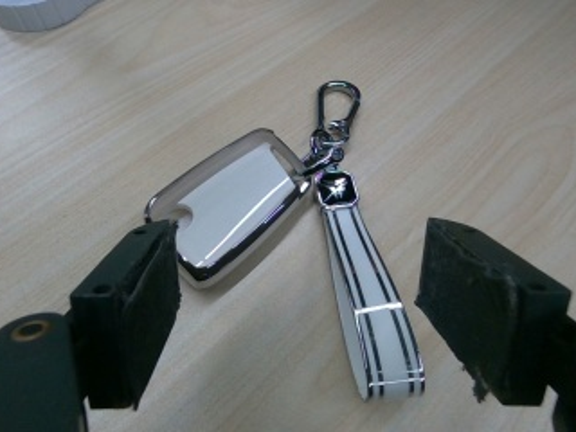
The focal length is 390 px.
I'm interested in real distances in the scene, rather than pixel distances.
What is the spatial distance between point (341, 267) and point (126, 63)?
6.43 inches

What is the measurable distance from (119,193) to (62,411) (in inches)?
5.25

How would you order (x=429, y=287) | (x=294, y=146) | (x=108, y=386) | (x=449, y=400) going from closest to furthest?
1. (x=108, y=386)
2. (x=429, y=287)
3. (x=449, y=400)
4. (x=294, y=146)

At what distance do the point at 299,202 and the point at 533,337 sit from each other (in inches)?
4.04

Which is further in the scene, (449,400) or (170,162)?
(170,162)

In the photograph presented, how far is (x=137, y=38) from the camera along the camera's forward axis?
22.1 centimetres

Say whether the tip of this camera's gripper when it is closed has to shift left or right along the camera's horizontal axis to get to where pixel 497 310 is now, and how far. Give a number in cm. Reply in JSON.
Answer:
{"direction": "right", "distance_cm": 3.4}

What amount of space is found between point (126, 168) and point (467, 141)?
162 millimetres

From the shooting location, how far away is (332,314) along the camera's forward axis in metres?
0.15

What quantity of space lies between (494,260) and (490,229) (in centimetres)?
10.1

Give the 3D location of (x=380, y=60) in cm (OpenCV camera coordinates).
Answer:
(5.1, -8.7, 22.1)

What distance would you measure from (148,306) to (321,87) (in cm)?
15.7

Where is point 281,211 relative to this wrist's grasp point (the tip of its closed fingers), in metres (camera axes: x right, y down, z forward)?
(-0.007, -0.009, 0.042)

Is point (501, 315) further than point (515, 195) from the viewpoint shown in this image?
No

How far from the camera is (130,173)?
0.17 m

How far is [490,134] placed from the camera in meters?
0.20

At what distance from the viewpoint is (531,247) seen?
0.541 ft

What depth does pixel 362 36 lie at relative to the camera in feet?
0.76

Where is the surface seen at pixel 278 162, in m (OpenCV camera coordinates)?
(-0.004, -0.022, 0.166)

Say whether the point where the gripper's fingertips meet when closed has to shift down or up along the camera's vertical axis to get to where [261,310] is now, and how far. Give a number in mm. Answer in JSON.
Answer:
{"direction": "down", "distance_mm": 28}

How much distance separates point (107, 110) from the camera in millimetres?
192

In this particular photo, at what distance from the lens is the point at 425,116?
0.20 m

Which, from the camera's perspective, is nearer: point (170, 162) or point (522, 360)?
point (522, 360)

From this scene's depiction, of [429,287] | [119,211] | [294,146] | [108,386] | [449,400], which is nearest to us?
[108,386]

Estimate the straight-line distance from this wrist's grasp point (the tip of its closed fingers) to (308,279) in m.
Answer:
0.04

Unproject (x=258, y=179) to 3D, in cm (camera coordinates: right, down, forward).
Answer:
(-1.2, -1.5, 16.1)

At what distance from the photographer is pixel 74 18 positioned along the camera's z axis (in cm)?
22.7
